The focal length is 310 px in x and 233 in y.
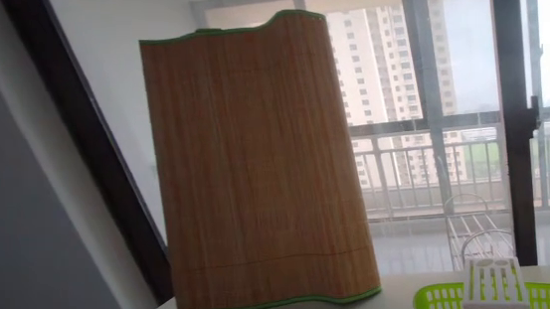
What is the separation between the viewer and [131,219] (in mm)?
1232

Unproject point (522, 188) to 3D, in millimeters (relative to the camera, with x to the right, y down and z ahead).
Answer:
(595, 107, 624)

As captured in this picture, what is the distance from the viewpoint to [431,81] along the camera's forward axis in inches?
70.49

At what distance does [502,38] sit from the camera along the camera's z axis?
585mm

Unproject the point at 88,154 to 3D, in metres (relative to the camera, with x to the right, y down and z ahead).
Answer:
(-0.475, 0.007, 1.206)

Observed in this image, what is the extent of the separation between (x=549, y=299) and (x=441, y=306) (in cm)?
17.1

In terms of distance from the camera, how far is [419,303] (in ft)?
1.35

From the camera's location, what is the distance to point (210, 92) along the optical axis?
85.0cm

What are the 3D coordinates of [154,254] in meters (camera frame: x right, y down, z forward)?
(-0.354, 0.435, 1.256)

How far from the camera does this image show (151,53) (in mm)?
926

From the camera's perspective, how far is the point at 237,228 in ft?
2.56

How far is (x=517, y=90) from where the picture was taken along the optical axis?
0.59 meters

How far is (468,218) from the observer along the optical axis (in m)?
1.40
